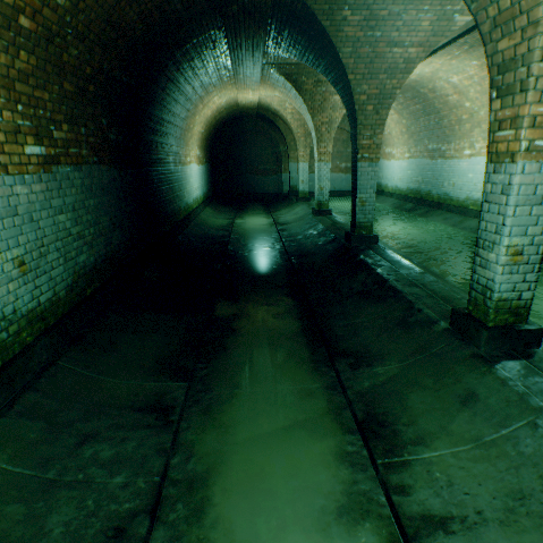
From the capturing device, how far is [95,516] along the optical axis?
235 centimetres

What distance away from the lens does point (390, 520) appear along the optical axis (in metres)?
2.37

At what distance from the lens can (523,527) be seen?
2.09 meters

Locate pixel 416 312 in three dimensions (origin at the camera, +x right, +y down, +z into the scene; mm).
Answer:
(1908, 547, 4683)

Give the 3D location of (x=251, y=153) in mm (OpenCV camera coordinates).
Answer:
(-1185, -6986, 22253)

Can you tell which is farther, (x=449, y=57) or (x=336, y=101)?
(x=336, y=101)

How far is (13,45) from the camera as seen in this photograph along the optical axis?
3449 mm

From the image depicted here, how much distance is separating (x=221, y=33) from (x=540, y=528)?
351 inches

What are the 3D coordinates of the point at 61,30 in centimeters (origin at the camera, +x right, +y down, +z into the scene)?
(-222, -255, 408)

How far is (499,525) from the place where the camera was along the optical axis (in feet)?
6.99

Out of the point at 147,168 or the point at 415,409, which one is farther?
the point at 147,168

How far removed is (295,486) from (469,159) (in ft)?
41.6

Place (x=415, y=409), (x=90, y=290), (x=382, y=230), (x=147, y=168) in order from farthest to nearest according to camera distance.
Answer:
(x=382, y=230), (x=147, y=168), (x=90, y=290), (x=415, y=409)

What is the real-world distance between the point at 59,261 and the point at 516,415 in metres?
4.80

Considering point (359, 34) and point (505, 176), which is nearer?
point (505, 176)

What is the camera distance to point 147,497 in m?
2.50

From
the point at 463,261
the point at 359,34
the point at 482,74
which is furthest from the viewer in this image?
the point at 482,74

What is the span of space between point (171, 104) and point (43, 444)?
8.70 m

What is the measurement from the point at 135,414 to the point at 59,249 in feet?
7.14

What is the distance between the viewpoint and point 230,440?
3177 mm

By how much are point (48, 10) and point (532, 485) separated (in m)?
5.74

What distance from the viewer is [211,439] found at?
3199 mm

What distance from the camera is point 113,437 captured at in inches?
120
